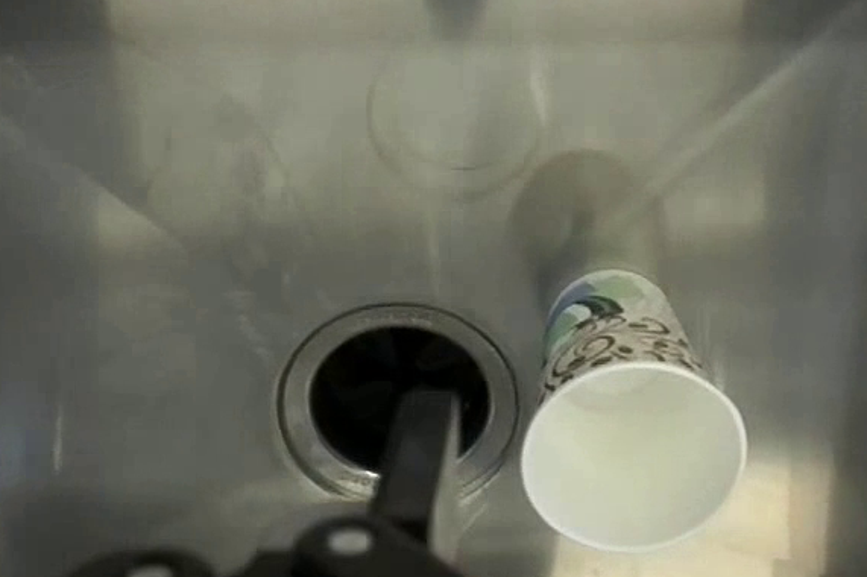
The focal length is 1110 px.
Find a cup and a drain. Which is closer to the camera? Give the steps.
Cup: at (635, 465), depth ~ 44.9 cm
Drain: at (384, 359), depth ~ 56.0 cm
Compare the depths: 44.9 < 56.0
Closer: cup
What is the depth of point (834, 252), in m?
0.520
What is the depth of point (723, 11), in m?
0.467
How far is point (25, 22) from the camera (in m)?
0.450
